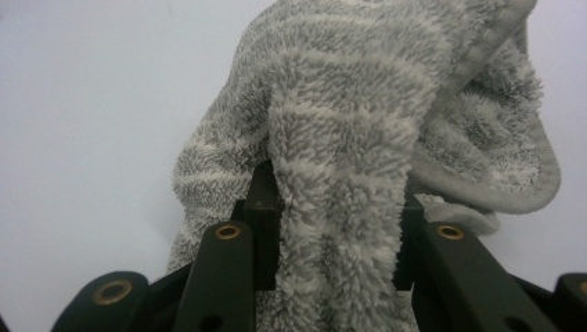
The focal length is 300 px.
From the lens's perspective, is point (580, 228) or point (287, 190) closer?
point (287, 190)

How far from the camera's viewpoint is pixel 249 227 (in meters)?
0.073

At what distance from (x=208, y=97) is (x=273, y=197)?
0.142 metres

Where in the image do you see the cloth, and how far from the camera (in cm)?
(360, 139), 6.8 cm

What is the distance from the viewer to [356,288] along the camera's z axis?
0.066 meters

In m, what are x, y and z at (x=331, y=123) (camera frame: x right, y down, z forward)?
(0.009, -0.010, 0.072)

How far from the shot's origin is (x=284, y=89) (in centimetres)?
7.6

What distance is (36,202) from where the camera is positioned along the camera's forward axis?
164 millimetres

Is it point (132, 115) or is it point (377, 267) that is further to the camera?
point (132, 115)

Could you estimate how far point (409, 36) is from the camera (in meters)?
0.067

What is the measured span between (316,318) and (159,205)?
0.120 m

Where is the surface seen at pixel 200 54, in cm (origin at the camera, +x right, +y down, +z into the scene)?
(-6.8, -8.1, 21.9)

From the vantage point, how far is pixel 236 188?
0.096m

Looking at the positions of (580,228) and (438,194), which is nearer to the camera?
(438,194)

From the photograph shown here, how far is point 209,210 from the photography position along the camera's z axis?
3.84 inches

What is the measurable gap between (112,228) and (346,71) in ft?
0.482

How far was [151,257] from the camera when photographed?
149 mm

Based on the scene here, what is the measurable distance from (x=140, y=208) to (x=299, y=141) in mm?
125
